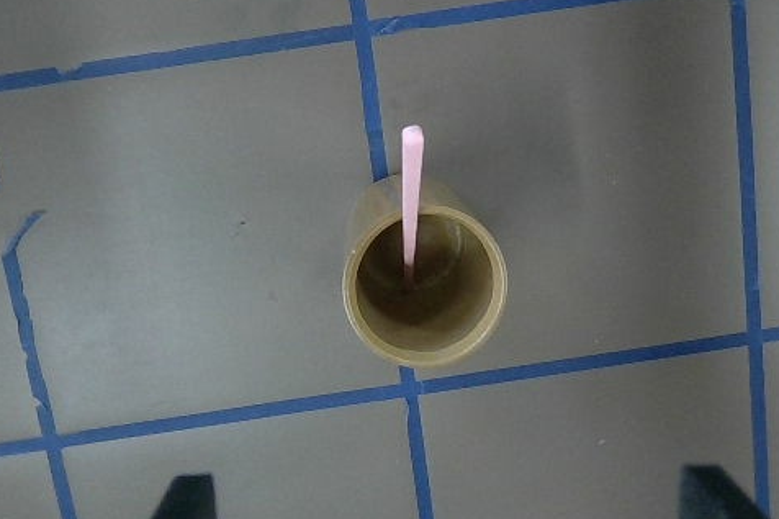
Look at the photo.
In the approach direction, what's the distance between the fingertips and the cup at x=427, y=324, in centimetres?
26cm
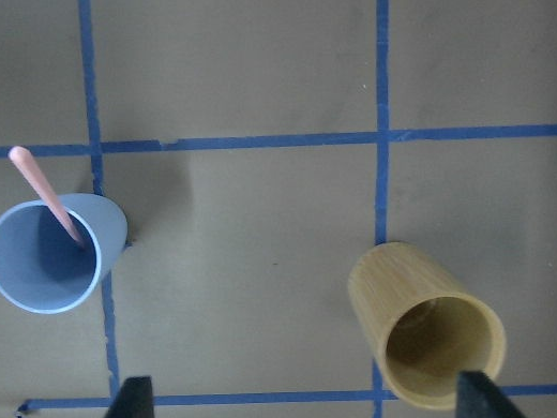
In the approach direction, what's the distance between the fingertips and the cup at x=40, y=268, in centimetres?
23cm
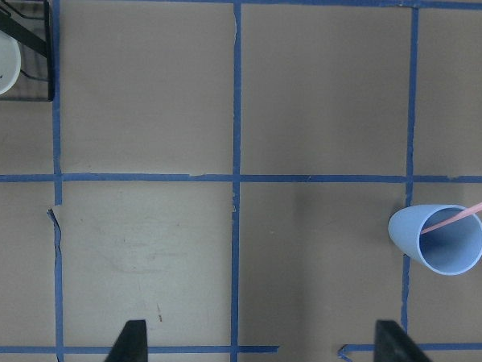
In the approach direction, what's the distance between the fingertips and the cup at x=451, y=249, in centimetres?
31cm
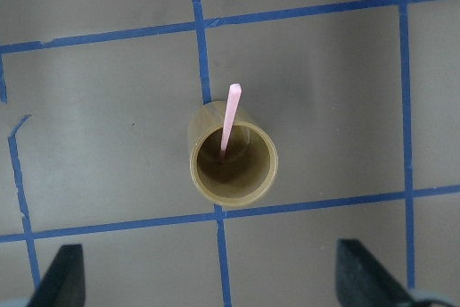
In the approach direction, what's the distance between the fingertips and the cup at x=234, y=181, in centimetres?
27cm
